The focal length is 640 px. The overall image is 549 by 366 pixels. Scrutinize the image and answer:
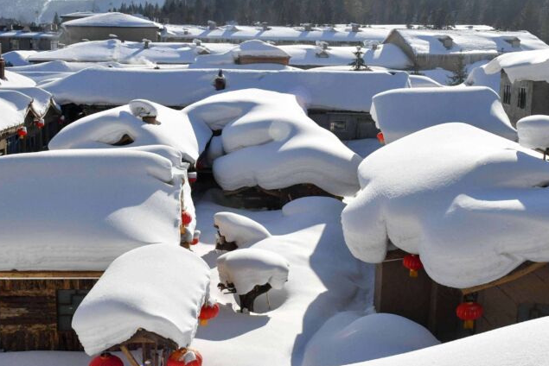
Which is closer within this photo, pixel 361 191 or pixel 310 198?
pixel 361 191

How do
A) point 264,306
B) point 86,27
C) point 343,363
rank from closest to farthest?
point 343,363
point 264,306
point 86,27

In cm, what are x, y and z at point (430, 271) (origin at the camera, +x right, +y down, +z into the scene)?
(254, 144, 1058)

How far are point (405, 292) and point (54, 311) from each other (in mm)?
6824

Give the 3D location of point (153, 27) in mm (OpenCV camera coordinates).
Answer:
(-12076, -15570, 63822)

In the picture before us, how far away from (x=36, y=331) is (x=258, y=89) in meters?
19.8

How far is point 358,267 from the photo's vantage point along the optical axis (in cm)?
1729

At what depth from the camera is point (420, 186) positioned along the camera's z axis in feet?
38.3

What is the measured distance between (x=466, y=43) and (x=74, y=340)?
51.8 meters

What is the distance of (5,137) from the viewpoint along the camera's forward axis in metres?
25.6

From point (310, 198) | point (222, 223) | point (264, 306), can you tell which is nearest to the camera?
point (264, 306)

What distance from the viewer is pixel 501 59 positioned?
31.6 m

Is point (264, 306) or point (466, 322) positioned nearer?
point (466, 322)

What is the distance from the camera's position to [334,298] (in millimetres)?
15022

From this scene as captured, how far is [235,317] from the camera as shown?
46.3 ft

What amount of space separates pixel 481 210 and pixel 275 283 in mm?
5516

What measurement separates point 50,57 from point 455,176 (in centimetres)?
4279

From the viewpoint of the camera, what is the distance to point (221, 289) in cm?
1458

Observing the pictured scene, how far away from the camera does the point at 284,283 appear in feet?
48.3

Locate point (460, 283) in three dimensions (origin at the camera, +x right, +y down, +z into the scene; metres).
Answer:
(2.93, 1.59, 10.30)

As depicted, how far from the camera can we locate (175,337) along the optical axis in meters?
8.91

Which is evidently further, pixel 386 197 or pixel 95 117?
pixel 95 117

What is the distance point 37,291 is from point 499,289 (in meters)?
8.30
